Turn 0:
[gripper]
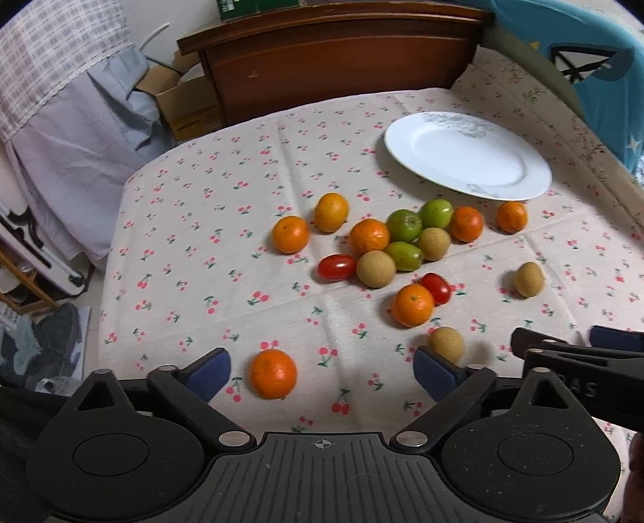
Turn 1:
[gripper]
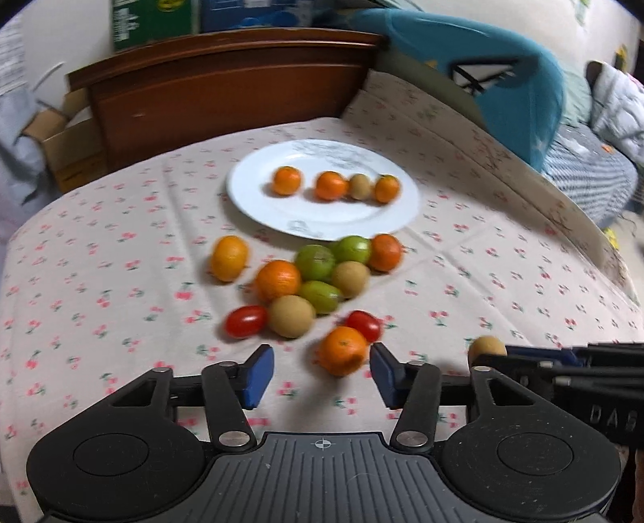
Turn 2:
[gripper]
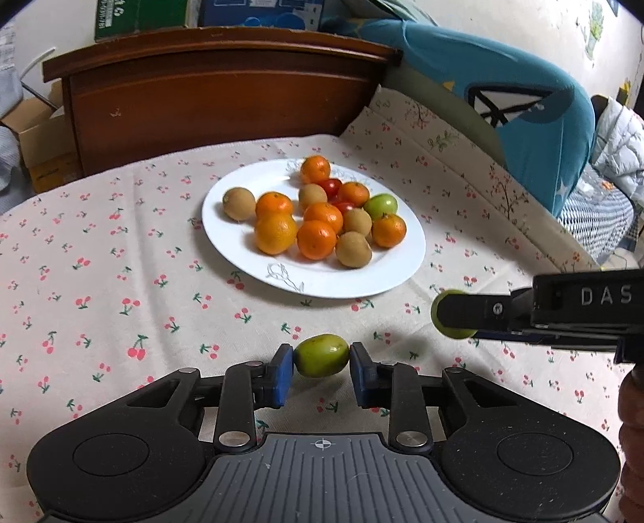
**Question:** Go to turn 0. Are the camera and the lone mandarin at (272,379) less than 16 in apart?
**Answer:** Yes.

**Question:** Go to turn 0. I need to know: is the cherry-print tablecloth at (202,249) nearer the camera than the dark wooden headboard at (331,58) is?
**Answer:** Yes.

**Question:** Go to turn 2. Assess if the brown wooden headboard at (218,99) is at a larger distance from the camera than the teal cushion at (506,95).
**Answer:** Yes.

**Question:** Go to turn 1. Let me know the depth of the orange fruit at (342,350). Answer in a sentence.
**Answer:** The depth at the orange fruit at (342,350) is 6.7 in.

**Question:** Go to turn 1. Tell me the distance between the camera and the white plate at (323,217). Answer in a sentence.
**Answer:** From the lens, the white plate at (323,217) is about 11.3 in away.

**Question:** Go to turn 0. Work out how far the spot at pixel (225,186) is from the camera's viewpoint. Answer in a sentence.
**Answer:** The spot at pixel (225,186) lies at roughly 13.2 in from the camera.

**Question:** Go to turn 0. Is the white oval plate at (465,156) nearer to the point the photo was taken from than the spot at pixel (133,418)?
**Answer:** No.

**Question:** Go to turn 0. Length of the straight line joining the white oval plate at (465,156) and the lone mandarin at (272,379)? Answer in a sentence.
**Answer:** The segment joining the white oval plate at (465,156) and the lone mandarin at (272,379) has a length of 12.3 in.

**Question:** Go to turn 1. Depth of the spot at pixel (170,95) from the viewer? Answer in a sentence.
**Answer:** The spot at pixel (170,95) has a depth from the camera of 13.4 in.

